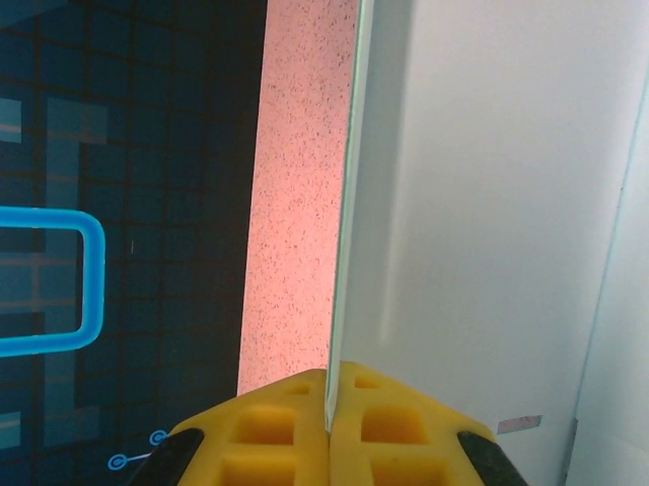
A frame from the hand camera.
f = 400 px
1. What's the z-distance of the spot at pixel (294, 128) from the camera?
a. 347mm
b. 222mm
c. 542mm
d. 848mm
a. 347mm
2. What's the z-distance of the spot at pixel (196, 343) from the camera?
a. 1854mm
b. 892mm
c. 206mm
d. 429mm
d. 429mm
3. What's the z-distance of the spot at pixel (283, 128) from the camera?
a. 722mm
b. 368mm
b. 368mm
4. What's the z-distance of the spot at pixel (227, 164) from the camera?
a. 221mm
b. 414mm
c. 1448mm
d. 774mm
b. 414mm
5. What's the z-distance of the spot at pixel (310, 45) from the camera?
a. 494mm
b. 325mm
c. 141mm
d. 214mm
b. 325mm
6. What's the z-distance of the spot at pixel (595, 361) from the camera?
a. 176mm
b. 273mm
a. 176mm
